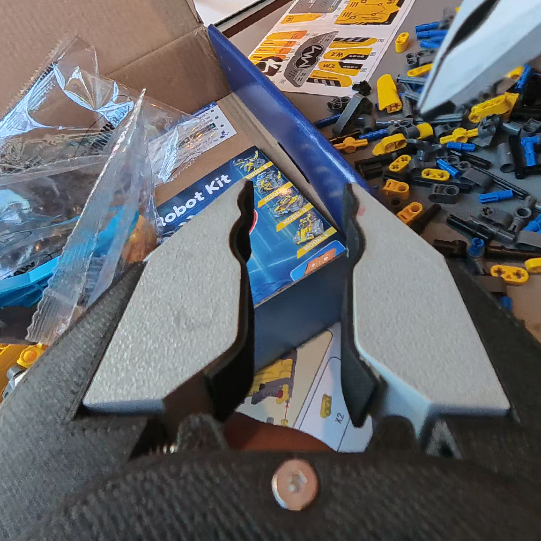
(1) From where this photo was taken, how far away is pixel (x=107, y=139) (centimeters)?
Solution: Approx. 24.7 cm
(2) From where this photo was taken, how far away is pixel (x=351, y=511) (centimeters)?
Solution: Approx. 5.1 cm
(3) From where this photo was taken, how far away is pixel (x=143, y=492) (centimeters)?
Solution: Approx. 5.5 cm
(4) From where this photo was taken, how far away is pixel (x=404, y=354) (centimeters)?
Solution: Approx. 7.2 cm
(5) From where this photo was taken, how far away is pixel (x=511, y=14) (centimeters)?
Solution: Approx. 11.6 cm
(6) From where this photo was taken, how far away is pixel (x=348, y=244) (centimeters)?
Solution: Approx. 10.9 cm
